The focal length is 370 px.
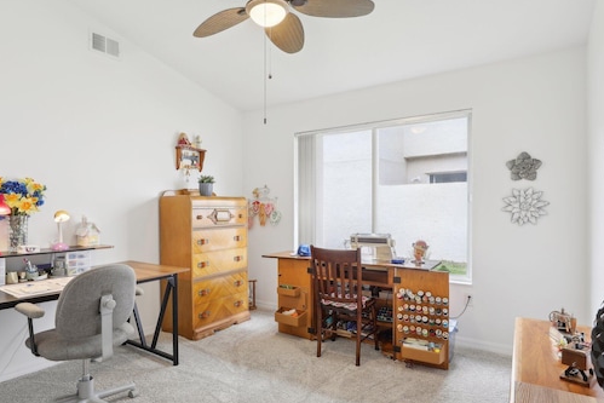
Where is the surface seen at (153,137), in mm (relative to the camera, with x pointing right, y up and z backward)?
(-1577, 674, -3773)

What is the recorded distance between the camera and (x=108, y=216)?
11.0 ft

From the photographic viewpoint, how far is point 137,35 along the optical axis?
3.49m

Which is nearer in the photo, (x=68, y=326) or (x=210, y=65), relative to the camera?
(x=68, y=326)

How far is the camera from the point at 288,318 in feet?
11.7

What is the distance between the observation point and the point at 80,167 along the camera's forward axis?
3129 millimetres

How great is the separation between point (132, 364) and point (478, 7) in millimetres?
3790

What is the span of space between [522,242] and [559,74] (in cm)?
141

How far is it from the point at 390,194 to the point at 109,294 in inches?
118

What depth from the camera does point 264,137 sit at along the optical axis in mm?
4802

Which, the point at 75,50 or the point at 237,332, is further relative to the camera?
the point at 237,332

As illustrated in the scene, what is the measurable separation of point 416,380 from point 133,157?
3.20 meters

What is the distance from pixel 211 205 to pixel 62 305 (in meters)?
2.04

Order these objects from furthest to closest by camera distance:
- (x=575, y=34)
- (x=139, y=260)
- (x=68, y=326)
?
(x=139, y=260) > (x=575, y=34) > (x=68, y=326)

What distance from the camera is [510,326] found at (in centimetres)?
339

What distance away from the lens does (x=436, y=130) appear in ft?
12.7

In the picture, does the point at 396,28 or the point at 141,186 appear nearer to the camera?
the point at 396,28

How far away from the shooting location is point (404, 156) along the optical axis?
13.2 ft

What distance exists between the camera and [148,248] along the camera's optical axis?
3702 millimetres

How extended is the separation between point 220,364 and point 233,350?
0.32 metres

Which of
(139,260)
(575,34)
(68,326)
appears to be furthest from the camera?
(139,260)

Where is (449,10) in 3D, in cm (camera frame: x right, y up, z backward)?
(106, 139, -283)

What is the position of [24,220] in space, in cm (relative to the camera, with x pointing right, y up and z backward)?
(-211, -15, -261)
